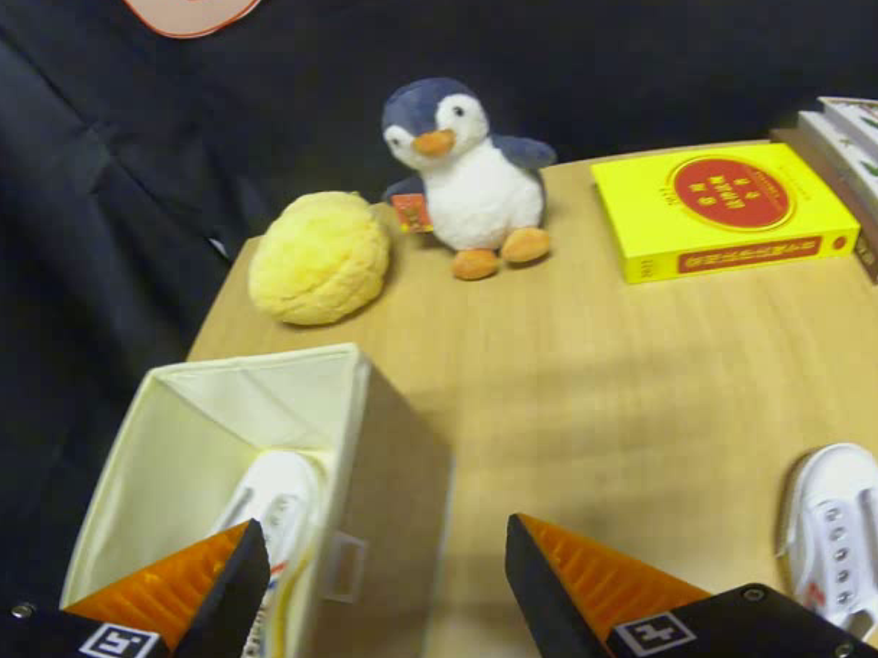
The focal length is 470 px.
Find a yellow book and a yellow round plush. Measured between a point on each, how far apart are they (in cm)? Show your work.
Yellow book: pixel (718, 208), depth ≈ 35.4 cm
Yellow round plush: pixel (318, 257), depth ≈ 45.5 cm
Difference in the image plane ≈ 38.7 cm
Depth difference = 45.5 - 35.4 = 10.1 cm
Distance = √(difference in the image plane² + depth difference²) = √(38.7² + 10.1²) = 40.0 cm
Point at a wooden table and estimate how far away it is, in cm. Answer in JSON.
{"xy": [667, 375], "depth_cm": 32.5}
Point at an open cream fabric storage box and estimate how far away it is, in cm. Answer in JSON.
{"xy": [191, 433], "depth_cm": 33.9}
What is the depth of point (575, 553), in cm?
11.0
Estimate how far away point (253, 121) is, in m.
0.715
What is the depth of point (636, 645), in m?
0.060
